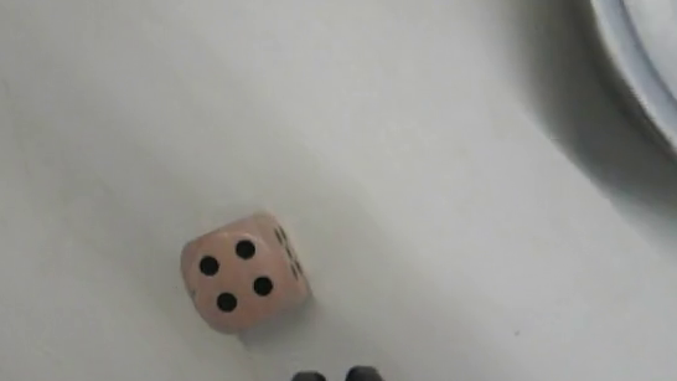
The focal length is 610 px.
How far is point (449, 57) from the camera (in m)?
0.187
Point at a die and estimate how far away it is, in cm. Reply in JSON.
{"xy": [242, 272], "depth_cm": 16.9}
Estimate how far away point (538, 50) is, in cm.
18.5
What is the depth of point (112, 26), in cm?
19.2
